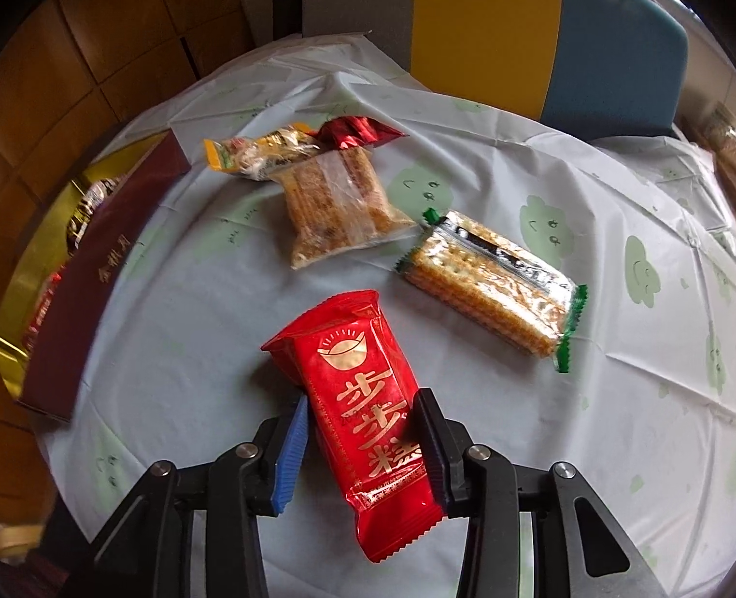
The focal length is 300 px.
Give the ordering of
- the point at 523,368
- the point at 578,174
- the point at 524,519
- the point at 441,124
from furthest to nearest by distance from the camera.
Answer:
1. the point at 441,124
2. the point at 578,174
3. the point at 523,368
4. the point at 524,519

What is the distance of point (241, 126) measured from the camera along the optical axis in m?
0.266

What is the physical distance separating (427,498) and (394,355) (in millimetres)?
59

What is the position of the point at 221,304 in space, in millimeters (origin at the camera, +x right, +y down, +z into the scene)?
(-85, 2, 159)

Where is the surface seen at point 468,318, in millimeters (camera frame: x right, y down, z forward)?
(52, 10, 148)

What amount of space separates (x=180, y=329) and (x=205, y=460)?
7.9 cm

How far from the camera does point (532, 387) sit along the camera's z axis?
0.128 metres

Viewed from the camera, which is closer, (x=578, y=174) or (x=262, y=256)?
(x=262, y=256)

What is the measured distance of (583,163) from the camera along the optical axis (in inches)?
8.16

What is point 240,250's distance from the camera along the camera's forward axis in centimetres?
17.6

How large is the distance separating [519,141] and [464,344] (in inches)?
8.00

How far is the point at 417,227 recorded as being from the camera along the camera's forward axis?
0.165 metres

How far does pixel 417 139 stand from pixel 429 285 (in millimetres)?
142

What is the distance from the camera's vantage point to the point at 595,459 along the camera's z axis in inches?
4.12

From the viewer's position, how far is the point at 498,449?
11.6 cm

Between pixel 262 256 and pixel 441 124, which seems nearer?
pixel 262 256

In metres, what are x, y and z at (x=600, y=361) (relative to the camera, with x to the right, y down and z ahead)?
(0.134, 0.033, 0.129)

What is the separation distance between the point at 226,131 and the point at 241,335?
0.844 feet

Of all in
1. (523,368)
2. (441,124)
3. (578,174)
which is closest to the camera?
(523,368)

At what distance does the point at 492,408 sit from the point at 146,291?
23.1 cm

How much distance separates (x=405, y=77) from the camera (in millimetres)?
581

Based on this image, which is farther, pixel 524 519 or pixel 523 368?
pixel 523 368

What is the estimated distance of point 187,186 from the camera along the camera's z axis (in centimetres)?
22.2
